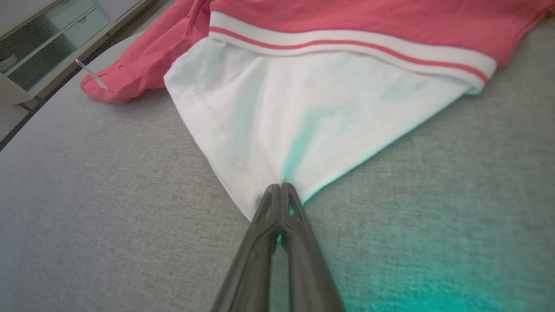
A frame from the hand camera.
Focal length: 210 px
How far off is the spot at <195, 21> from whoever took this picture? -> about 14.7 centimeters
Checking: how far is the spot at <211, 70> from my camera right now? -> about 13.7 centimeters
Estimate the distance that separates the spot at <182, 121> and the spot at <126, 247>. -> about 8.4 centimeters
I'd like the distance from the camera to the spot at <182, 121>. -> about 14.6 centimeters
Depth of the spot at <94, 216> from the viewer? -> about 13.7 centimeters
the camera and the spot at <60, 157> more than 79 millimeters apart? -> yes
